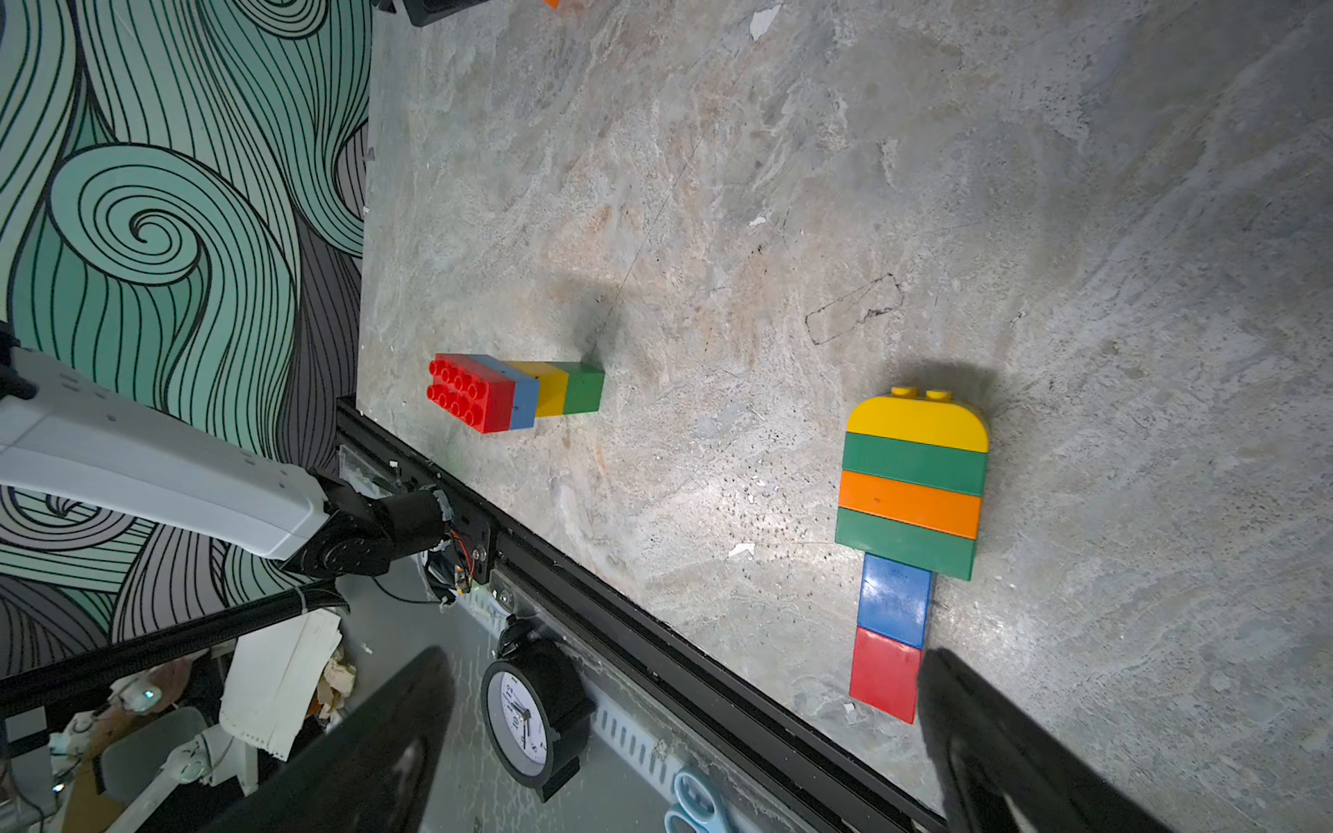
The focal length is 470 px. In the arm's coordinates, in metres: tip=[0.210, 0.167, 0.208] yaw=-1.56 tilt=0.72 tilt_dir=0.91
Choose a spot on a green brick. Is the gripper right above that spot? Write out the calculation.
Green brick: at (923, 548)
Where the gripper would land: (876, 506)
Gap right in the image ≈ 0.022 m
Gap up in the image ≈ -0.016 m
Image right, in the arm's axes = (cos(yaw), sin(yaw)) = (cos(-1.56), sin(-1.56)) = (0.011, -1.000)
Image up, in the arm's axes = (-sin(yaw), cos(yaw)) = (1.000, 0.011)
Move = gap right × image right + gap up × image up = 0.022 × (0.011, -1.000) + (-0.016) × (1.000, 0.011) = (-0.016, -0.022) m
Goal = tip + move = (0.210, 0.167) + (-0.016, -0.022) = (0.194, 0.145) m
Distance to move = √((-0.016)² + (-0.022)²) = 0.027 m
Lined up (within 0.02 m)? 0.027 ≥ 0.02, so no
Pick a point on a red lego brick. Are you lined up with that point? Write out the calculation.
Red lego brick: at (886, 663)
Where the gripper would land: (876, 506)
Gap right in the image ≈ 0.006 m
Gap up in the image ≈ -0.076 m
Image right, in the arm's axes = (cos(yaw), sin(yaw)) = (cos(-1.56), sin(-1.56)) = (0.011, -1.000)
Image up, in the arm's axes = (-sin(yaw), cos(yaw)) = (1.000, 0.011)
Move = gap right × image right + gap up × image up = 0.006 × (0.011, -1.000) + (-0.076) × (1.000, 0.011) = (-0.076, -0.007) m
Goal = tip + move = (0.210, 0.167) + (-0.076, -0.007) = (0.134, 0.160) m
Distance to move = √((-0.076)² + (-0.007)²) = 0.076 m
Lined up (within 0.02 m)? 0.076 ≥ 0.02, so no
